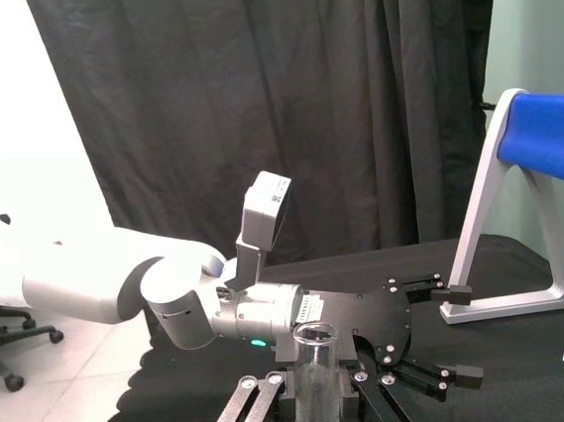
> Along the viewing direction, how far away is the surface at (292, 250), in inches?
49.9 inches from the camera.
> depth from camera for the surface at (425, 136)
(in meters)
The camera is 0.790 meters from the surface at (425, 136).
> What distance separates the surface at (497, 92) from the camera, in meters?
Looks like 1.142 meters.
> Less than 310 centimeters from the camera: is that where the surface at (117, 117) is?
yes
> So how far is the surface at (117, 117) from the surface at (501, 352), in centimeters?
Approximately 120.5 centimeters.
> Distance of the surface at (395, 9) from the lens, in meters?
It's 0.810 meters away.
